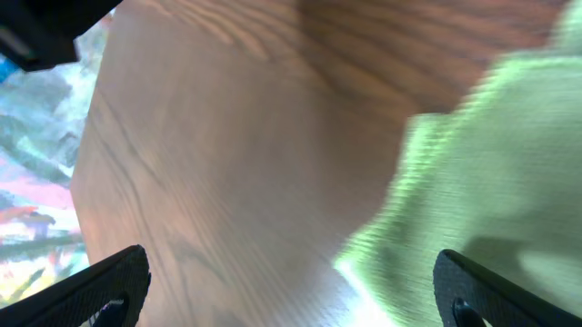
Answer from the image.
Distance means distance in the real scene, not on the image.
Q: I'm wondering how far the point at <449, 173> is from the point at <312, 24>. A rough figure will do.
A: 6 inches or so.
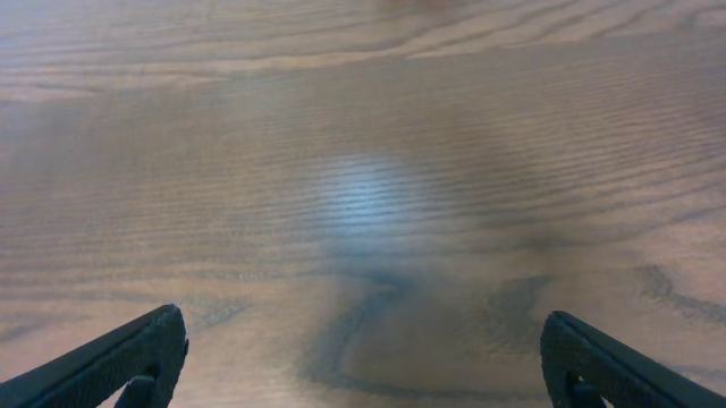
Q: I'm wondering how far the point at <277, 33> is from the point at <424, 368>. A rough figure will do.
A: 11 inches or so.
